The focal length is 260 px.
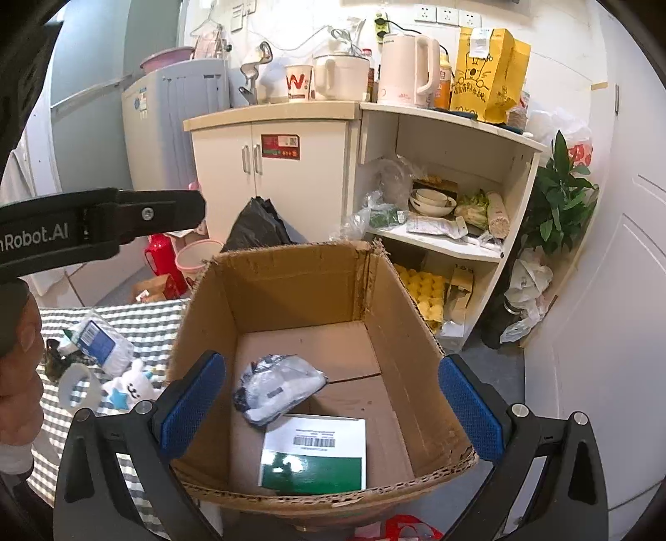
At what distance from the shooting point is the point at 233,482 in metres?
0.205

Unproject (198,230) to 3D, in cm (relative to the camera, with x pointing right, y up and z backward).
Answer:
(-62.9, 23.0, -107.4)

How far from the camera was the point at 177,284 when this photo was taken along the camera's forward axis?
3.584 ft

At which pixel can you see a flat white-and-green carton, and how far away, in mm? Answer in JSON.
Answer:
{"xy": [314, 454], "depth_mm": 184}

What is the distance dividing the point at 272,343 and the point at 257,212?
20.51 inches

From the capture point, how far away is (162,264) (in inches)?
39.35

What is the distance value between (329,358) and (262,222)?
540 millimetres

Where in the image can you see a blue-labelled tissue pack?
[100,341]

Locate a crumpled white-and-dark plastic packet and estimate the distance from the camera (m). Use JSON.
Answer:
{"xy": [279, 381], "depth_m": 0.210}

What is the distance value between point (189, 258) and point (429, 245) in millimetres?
981

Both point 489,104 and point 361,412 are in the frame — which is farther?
point 489,104

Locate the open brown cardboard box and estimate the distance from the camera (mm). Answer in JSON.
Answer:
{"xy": [400, 300], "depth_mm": 269}

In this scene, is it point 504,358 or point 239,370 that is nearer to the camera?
point 239,370

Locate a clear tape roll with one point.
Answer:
(79, 385)

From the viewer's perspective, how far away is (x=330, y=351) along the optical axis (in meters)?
0.368

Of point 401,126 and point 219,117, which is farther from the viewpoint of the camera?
point 401,126

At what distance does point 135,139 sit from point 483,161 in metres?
1.520

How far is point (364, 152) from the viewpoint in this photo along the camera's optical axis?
631 millimetres

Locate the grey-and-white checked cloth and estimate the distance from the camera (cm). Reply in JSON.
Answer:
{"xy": [154, 321], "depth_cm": 33.9}

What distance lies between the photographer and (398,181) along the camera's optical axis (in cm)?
74.8

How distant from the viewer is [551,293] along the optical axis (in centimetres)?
71.7

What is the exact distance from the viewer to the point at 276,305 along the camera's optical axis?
364mm

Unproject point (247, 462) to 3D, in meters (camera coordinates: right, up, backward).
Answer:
(-0.099, -0.210, -0.229)
